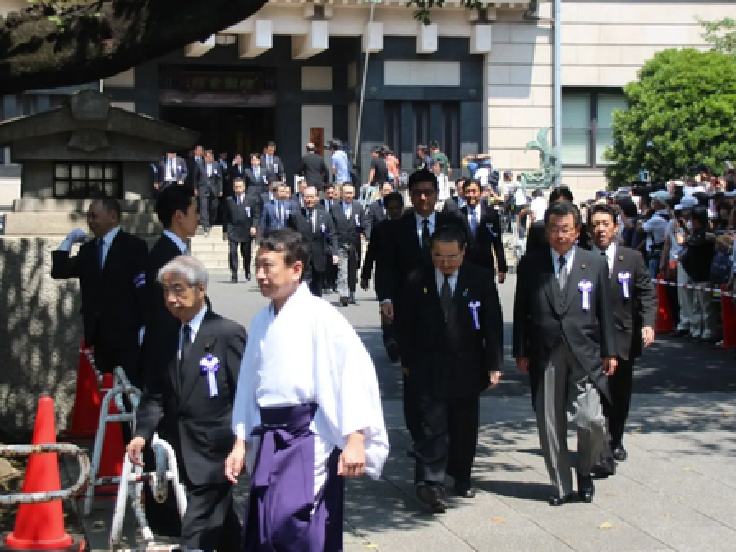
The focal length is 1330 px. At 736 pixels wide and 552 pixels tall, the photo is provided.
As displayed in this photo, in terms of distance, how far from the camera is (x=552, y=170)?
106ft

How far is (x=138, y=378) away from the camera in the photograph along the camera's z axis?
824 cm

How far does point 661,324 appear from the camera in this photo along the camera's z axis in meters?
17.7

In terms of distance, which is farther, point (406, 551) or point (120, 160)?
point (120, 160)

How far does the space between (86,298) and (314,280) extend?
9831mm

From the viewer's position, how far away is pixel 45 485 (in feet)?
21.7

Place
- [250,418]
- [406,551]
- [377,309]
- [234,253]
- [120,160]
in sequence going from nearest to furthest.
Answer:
[250,418]
[406,551]
[120,160]
[377,309]
[234,253]

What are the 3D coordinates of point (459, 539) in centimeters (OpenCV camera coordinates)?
(52, 150, 758)

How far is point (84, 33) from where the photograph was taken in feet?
29.1

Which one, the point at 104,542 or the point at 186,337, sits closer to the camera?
the point at 186,337

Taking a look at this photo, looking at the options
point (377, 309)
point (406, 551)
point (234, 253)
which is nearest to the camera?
point (406, 551)

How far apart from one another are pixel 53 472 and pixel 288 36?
2785 cm

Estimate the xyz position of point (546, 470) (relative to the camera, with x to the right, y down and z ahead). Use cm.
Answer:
(126, 138, 939)

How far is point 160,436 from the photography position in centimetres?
632

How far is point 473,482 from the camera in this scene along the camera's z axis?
9.05 m

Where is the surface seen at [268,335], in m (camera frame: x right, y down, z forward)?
(-0.40, 0.24, 5.41)

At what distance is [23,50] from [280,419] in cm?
455

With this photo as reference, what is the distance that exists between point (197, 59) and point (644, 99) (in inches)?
436

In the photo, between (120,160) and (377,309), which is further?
(377,309)

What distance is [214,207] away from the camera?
94.1 ft

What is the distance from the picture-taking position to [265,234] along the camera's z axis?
218 inches

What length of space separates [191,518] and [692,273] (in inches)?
466

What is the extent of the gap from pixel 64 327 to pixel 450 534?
156 inches
